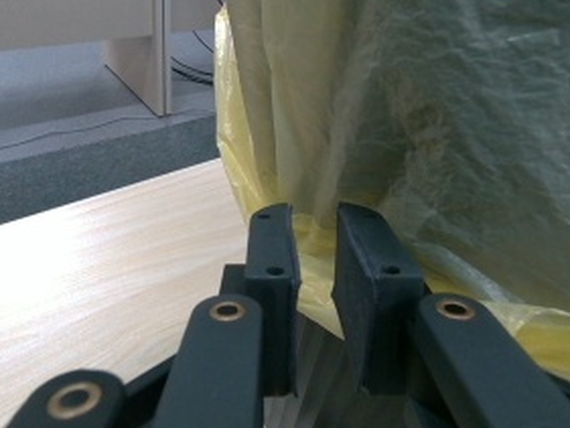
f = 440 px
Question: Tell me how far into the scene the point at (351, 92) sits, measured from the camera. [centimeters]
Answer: 11.1 centimeters.

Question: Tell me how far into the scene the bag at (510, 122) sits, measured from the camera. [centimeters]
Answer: 8.1 centimeters.

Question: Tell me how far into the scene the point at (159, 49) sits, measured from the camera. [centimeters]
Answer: 157.3 centimeters.

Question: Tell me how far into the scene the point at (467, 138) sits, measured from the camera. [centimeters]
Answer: 8.5 centimeters.

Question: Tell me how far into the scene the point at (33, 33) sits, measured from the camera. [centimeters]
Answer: 130.1 centimeters.

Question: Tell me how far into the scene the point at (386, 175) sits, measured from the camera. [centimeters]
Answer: 10.0 centimeters.

